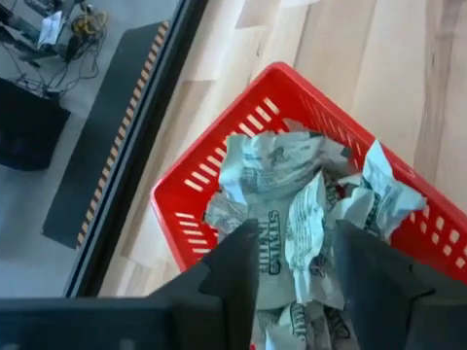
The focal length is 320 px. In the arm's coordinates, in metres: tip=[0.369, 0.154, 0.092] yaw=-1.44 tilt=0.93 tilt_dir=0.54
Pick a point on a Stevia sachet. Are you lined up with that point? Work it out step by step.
Stevia sachet: pixel (305, 242)
Spot straight below the gripper: (319, 247)
Offset right in the image ≈ -0.006 m
Offset up in the image ≈ 0.004 m
Image right, in the arm's axes = (cos(yaw), sin(yaw)) = (cos(-1.44), sin(-1.44)) = (0.130, -0.991)
Image up, in the arm's axes = (-sin(yaw), cos(yaw)) = (0.991, 0.130)
Move = offset right * image right + offset up * image up = -0.006 * (0.130, -0.991) + 0.004 * (0.991, 0.130) = (0.003, 0.006) m
Target = tip + move = (0.369, 0.154) + (0.003, 0.006) = (0.372, 0.160) m
Distance to move = sqrt(0.003^2 + 0.006^2) = 0.007 m
Lined up (within 0.02 m)? 0.007 < 0.02, so yes
